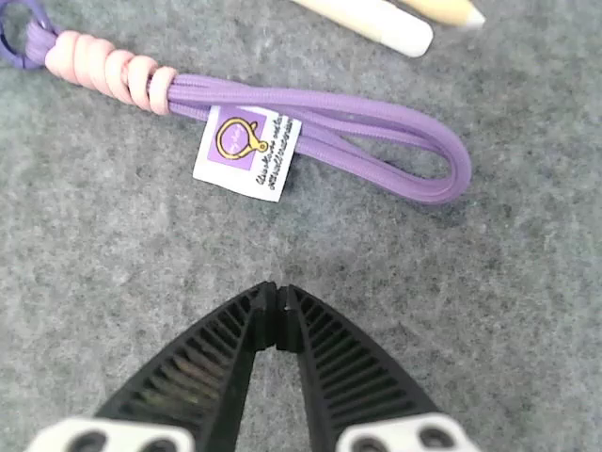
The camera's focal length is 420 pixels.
Input: i need the depth for the point at (92, 91)
In m, please. Just the number.
Output: 0.141
Input: Would you say the point at (147, 63) sits under 0.1 meters away from the camera?
Output: No.
Input: Say how far the point at (92, 91) is from the point at (66, 49). In m, please. Just the number.
Output: 0.014
